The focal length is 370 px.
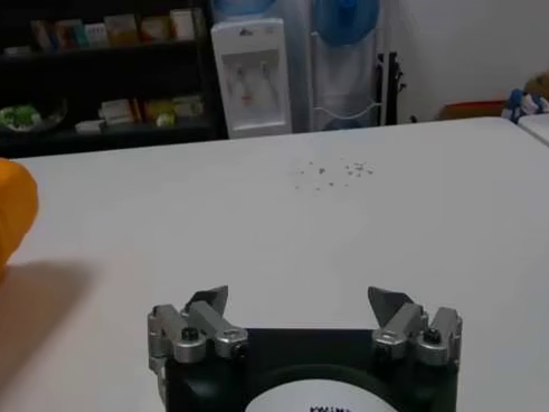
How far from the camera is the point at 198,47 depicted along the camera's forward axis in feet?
5.098

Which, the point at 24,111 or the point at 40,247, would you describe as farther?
the point at 24,111

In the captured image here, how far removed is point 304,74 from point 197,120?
0.603 m

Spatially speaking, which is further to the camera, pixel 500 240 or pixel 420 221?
pixel 420 221

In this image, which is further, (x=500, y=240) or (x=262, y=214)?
(x=262, y=214)

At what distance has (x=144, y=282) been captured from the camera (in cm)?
37.8

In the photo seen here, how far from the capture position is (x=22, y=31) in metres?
1.832

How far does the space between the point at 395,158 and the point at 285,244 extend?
0.249 metres

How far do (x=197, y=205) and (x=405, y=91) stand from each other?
1.763 meters

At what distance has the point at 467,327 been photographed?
11.51 inches

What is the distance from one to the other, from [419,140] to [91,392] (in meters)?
0.549

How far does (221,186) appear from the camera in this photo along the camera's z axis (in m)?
0.533

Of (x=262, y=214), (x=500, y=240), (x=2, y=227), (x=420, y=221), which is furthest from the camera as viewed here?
(x=262, y=214)

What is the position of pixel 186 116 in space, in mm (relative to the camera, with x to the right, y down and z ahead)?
(-447, -450, 1865)

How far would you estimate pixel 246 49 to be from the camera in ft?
4.881

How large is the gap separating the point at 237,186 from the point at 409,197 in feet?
0.771

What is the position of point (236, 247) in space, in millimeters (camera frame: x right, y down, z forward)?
(-42, 47, 409)

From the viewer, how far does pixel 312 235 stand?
41.4cm

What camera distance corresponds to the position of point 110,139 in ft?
6.541

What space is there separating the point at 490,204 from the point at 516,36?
6.108 feet

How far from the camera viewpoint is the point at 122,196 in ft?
1.766

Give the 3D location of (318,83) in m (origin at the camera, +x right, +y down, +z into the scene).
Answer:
(0.231, -0.645, 1.927)

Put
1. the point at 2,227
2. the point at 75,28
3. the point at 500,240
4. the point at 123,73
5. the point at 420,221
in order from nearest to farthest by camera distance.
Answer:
the point at 2,227 → the point at 500,240 → the point at 420,221 → the point at 75,28 → the point at 123,73
